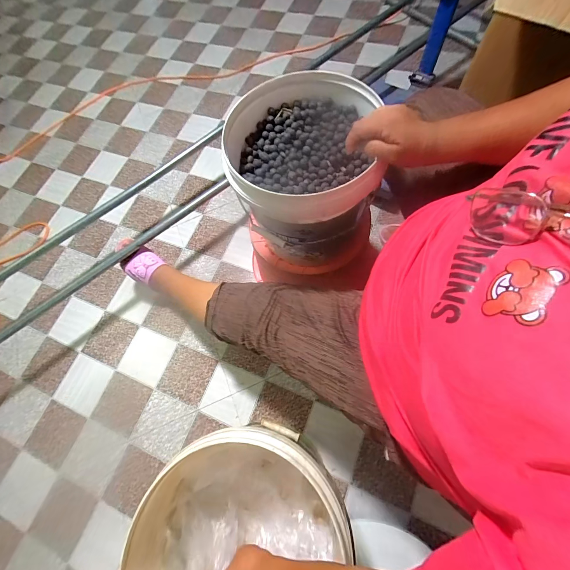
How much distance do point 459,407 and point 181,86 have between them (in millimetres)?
1398

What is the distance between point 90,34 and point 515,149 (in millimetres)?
1750

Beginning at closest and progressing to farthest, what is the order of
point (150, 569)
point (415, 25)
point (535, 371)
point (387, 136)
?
point (535, 371), point (387, 136), point (150, 569), point (415, 25)

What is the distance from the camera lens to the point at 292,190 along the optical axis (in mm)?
474

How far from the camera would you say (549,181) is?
7.14 inches

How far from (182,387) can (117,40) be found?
1.532m

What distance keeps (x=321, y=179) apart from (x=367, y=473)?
2.203 ft

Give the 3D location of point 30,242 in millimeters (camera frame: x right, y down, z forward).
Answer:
(-894, -150, 983)

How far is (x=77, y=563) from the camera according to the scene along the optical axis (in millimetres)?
674

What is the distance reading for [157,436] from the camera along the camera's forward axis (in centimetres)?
74.5

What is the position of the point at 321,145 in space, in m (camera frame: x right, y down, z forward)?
(0.065, -0.250, 0.502)

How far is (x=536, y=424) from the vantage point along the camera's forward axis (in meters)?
0.143

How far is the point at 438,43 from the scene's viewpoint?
0.946m

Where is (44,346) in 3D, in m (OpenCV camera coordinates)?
(-0.739, 0.188, 0.860)

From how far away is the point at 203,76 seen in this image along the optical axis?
3.703ft

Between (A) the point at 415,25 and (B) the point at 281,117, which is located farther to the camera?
(A) the point at 415,25

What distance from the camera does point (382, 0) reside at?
4.141 feet

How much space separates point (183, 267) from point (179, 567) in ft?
2.290

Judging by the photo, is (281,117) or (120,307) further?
(120,307)

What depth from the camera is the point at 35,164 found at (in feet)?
3.488

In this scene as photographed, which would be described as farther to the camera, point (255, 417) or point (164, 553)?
point (255, 417)

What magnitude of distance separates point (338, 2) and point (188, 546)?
1851 mm

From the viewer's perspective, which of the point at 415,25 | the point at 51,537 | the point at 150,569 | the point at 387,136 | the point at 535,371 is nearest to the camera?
the point at 535,371
